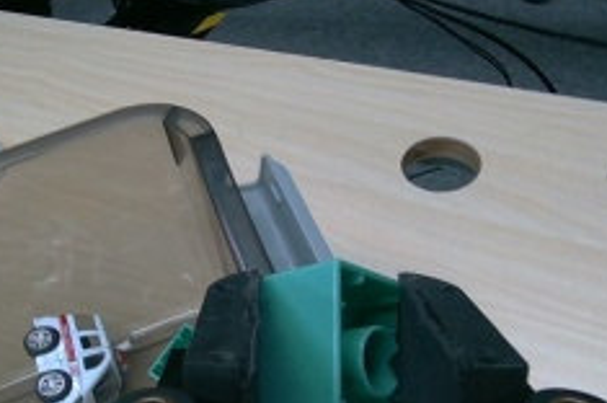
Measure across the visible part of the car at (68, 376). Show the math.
Physical span ≈ 3.9 cm
Opposite edges: (35, 384), (118, 365)
Apparent span = √((118 - 35)² + (384 - 365)²) = 85 px
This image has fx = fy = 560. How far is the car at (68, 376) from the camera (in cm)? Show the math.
Depth = focal length × physical span / apparent span = 560 × 3.9 / 85 = 25.7 cm
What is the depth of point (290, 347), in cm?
9.6
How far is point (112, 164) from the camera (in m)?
0.244
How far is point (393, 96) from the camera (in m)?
0.408
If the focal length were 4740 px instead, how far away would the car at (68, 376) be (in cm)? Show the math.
Depth = focal length × physical span / apparent span = 4740 × 3.9 / 85 = 217.5 cm
